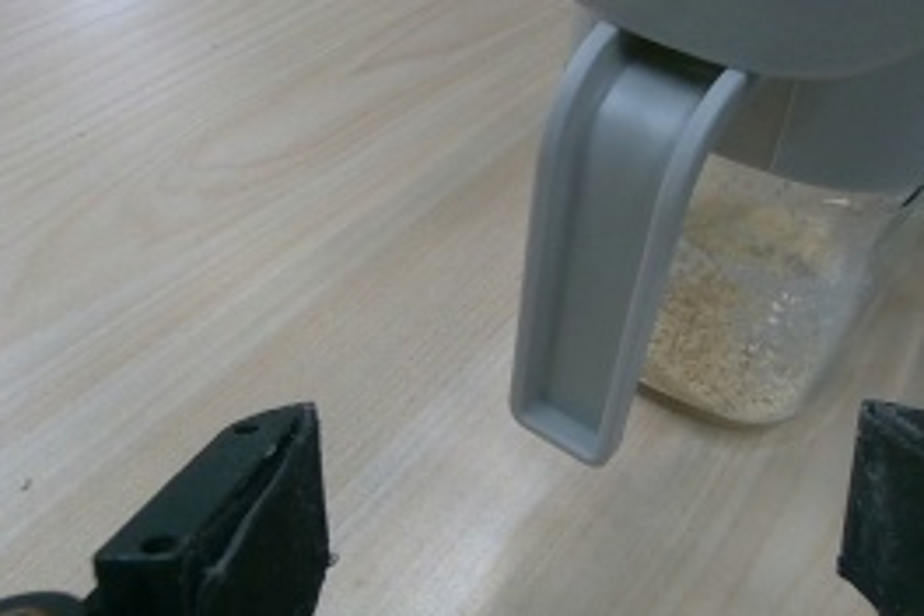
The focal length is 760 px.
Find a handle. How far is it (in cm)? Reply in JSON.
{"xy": [645, 103], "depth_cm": 10.3}
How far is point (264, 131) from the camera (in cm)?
24.1
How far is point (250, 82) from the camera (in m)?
0.259
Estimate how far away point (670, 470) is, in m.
0.170
